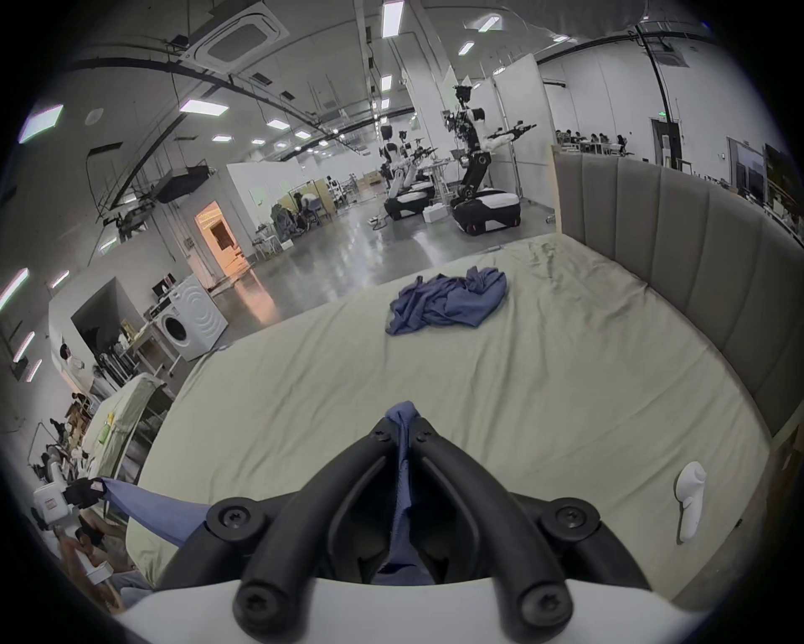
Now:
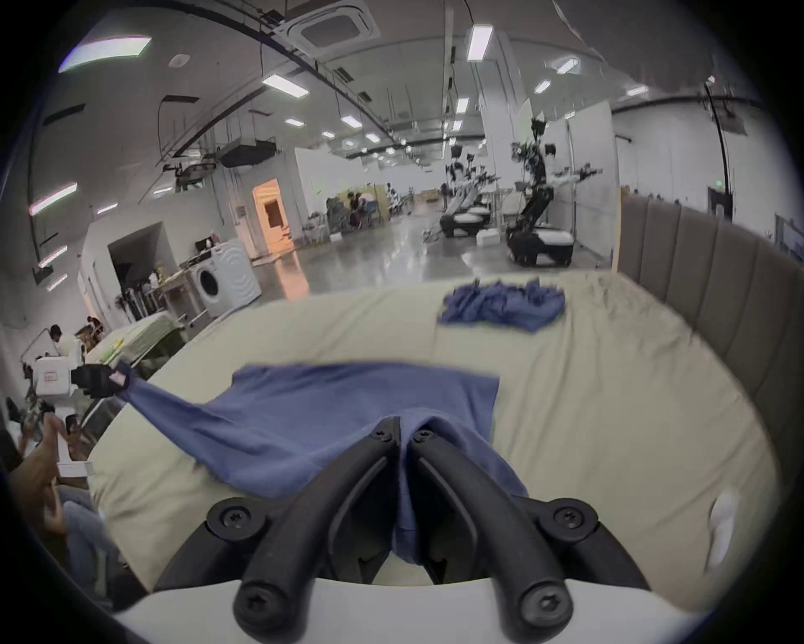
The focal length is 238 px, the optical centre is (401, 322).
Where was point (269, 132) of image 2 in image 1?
[198, 156]
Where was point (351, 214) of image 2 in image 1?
[298, 217]
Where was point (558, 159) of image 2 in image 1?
[489, 121]
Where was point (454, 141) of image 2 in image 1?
[385, 120]
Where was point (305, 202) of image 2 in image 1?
[249, 217]
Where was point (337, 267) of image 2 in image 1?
[296, 274]
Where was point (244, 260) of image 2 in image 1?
[203, 295]
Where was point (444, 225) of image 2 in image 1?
[389, 209]
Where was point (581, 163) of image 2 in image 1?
[513, 121]
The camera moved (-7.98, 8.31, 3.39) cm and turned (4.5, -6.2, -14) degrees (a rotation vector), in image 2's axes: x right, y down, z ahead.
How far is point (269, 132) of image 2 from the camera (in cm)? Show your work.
Same point in image 1: (198, 156)
Lens distortion: too large to triangulate
Depth: about 501.9 cm
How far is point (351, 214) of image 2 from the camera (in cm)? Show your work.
Same point in image 1: (298, 217)
Lens distortion: too large to triangulate
Depth: about 633.9 cm
